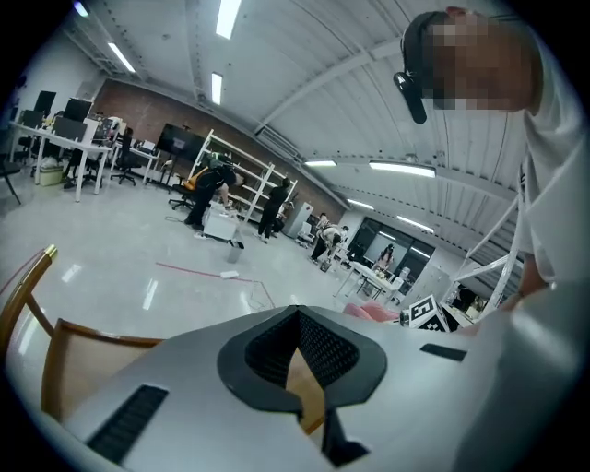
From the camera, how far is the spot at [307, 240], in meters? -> approximately 5.30 metres
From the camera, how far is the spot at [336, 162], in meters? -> approximately 3.07 metres
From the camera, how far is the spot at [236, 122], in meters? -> approximately 3.36 metres
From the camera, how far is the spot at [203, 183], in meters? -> approximately 1.86 metres
